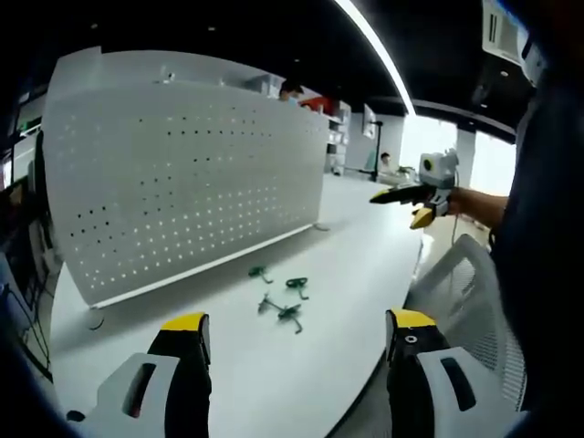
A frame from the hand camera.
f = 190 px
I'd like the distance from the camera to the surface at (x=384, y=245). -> 22.1 in
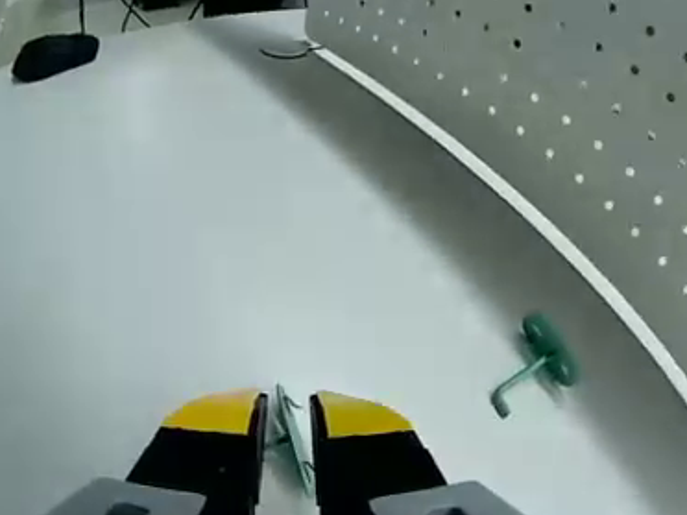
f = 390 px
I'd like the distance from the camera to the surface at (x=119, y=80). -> 11.2 in
